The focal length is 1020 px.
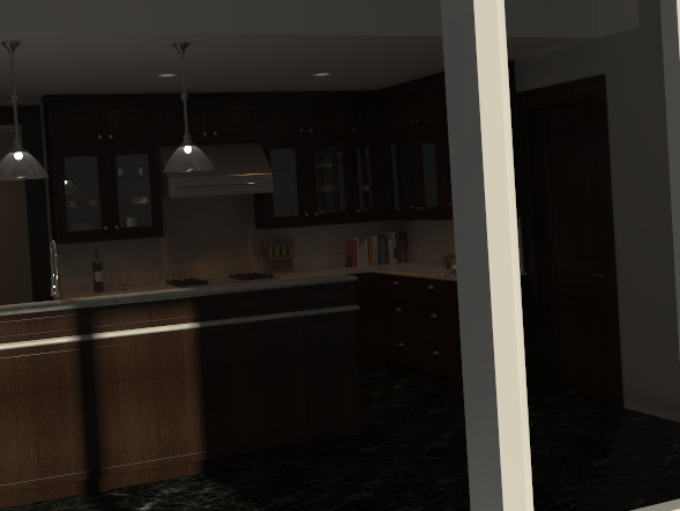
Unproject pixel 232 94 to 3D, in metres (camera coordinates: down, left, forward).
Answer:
(-1.45, 0.97, 9.19)

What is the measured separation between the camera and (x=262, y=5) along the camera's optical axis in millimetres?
6063

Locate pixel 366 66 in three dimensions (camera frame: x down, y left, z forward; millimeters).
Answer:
(-1469, -207, 7869)

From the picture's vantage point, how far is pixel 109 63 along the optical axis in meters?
6.93

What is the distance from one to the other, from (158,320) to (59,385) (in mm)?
646

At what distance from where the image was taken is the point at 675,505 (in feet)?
8.93

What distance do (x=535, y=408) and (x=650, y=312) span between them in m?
1.12

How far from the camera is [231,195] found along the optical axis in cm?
953

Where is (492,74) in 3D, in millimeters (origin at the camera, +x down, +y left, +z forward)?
(-423, -356, 2356)

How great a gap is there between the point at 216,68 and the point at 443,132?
2.10m

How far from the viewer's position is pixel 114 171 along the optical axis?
8825mm

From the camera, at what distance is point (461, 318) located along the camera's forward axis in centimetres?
250

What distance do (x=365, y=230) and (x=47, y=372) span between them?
479 cm

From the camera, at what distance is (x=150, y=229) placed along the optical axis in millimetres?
8956

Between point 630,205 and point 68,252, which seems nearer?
point 630,205

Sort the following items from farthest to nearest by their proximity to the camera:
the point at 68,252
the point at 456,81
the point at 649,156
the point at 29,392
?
1. the point at 68,252
2. the point at 649,156
3. the point at 29,392
4. the point at 456,81

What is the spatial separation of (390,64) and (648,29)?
207 cm

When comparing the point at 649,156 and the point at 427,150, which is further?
the point at 427,150

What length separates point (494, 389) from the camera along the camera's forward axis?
94.0 inches

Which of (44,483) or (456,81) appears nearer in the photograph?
(456,81)

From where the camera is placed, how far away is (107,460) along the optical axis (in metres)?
5.89

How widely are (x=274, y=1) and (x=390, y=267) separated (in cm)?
386

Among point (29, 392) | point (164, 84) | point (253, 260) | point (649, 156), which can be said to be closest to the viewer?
point (29, 392)
